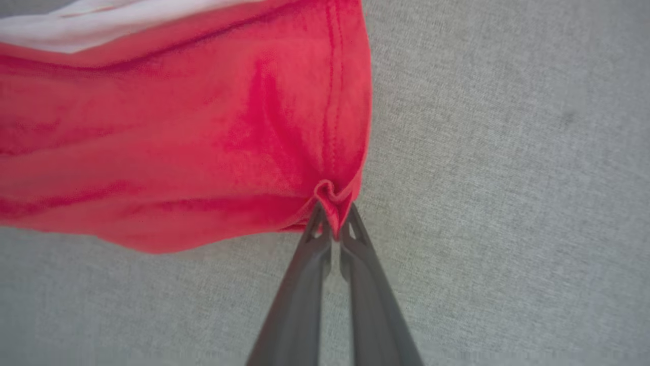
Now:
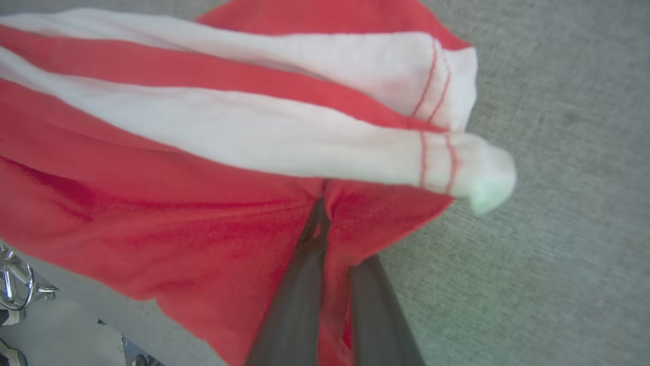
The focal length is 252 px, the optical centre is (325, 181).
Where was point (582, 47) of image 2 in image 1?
[403, 260]
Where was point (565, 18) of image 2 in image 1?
[393, 244]
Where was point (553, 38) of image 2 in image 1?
[387, 255]
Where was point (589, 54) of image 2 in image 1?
[406, 264]
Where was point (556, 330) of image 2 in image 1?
out of view
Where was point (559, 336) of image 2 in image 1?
out of view
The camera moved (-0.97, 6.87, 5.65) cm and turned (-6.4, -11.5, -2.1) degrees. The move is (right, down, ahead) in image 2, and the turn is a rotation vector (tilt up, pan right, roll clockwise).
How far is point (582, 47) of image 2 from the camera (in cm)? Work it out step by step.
Same point in image 1: (403, 260)
Lens distortion: too large to triangulate
Estimated depth ≈ 7.0 cm
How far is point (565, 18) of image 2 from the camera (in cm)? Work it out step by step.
Same point in image 1: (393, 244)
Lens distortion: too large to triangulate
Estimated depth ≈ 7.0 cm
